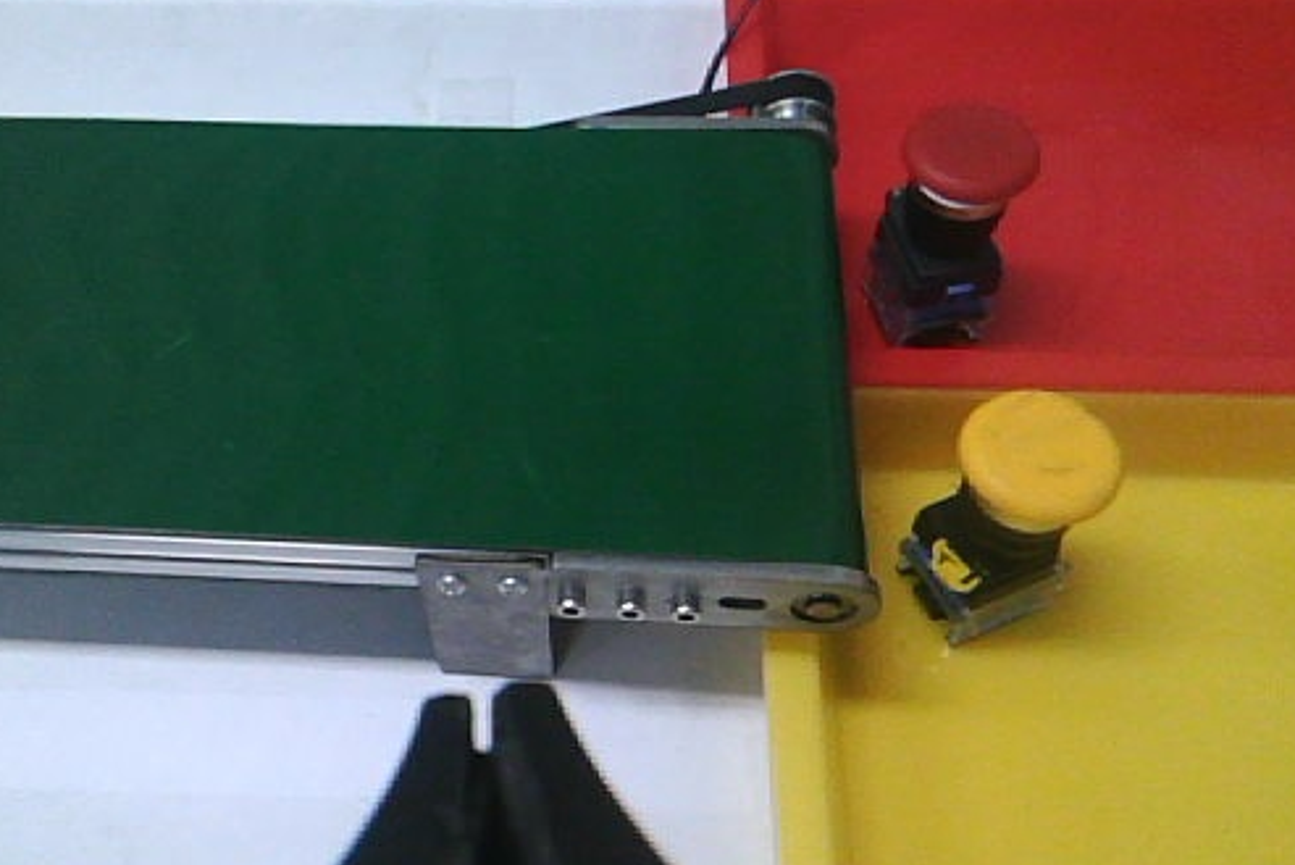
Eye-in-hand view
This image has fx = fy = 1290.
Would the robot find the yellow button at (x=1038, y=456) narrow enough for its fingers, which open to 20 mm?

No

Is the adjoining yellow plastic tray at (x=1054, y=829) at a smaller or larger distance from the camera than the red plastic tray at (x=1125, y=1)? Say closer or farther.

Closer

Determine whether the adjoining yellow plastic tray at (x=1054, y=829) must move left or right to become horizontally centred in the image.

Left

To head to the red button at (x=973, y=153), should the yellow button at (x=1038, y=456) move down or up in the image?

Up

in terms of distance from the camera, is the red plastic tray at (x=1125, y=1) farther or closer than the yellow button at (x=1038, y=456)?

Farther

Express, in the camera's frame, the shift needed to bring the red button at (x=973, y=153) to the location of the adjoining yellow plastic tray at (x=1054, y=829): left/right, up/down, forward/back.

9 mm right, then 184 mm down, then 32 mm back

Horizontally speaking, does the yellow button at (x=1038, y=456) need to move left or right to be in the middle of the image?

Left

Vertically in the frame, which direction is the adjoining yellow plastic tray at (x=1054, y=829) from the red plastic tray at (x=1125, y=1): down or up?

Down

